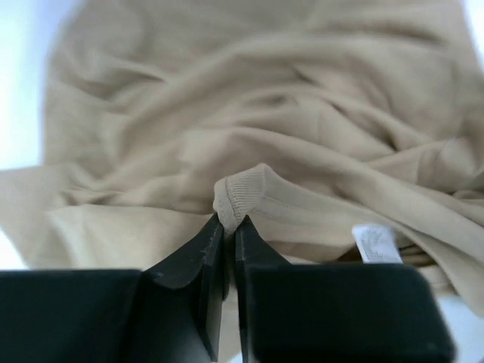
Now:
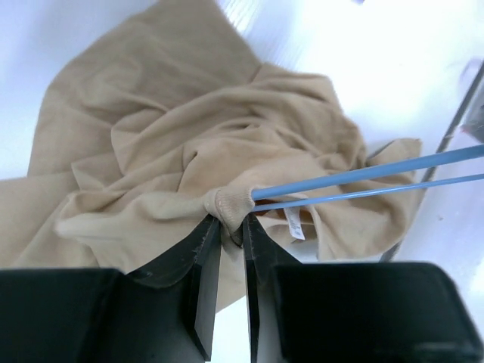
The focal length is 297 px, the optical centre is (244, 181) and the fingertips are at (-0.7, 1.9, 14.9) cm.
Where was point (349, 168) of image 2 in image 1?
[476, 166]
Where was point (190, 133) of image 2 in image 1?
[197, 113]
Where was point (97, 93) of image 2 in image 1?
[95, 63]
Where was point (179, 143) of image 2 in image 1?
[182, 129]
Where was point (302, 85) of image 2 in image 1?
[394, 19]
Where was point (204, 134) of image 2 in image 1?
[218, 114]
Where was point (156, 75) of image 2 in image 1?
[167, 29]
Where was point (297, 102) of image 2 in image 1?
[377, 51]
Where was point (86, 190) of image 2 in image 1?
[78, 188]
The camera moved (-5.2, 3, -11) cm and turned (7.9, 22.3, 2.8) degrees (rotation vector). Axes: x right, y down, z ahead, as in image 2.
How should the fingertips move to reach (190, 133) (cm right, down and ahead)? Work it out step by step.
In image 1: (197, 113)
Lens distortion: small
With the camera's turn undone = (197, 113) rotated by (-7.9, -22.3, -2.8) degrees = (63, 154)
Shift in x = 63 - 190 = -127 px
Pixels from centre = 63 - 244 = -181 px
Depth = (focal length × move right - pixels from centre × move ahead) / shift = (297 × (-5.2) - (-181) × (-11)) / (-127) = (-1544.4 - 1991) / (-127) = -3535.4 / (-127) = 27.8 cm
Right of the camera = (x - centre x) × depth / focal length = (190 - 244) × 27.8 / 297 = -5.1 cm
Down from the camera = (y - centre y) × depth / focal length = (133 - 181) × 27.8 / 297 = -4.5 cm
From the fingertips = (right, down, depth) - fingertips = (-5.1, -4.5, 27.8) - (-0.7, 1.9, 14.9) = (-4.4, -6.4, 12.9) cm
Between the fingers? no
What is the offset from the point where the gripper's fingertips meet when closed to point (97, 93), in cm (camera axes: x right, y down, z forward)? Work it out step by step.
In image 1: (95, 63)
Lens distortion: small
With the camera's turn undone = (95, 63) rotated by (-7.9, -22.3, -2.8) degrees = (-89, 89)
Shift in x = -89 - 97 = -186 px
Pixels from centre = -89 - 244 = -333 px
Depth = (focal length × move right - pixels from centre × move ahead) / shift = (297 × (-5.2) - (-333) × (-11)) / (-186) = (-1544.4 - 3663) / (-186) = -5207.4 / (-186) = 28.0 cm
Right of the camera ≈ -14.0 cm
Down from the camera ≈ -8.4 cm
From the fingertips = (right, down, depth) - fingertips = (-14.0, -8.4, 28.0) - (-0.7, 1.9, 14.9) = (-13.3, -10.3, 13.1) cm
Between the fingers? no
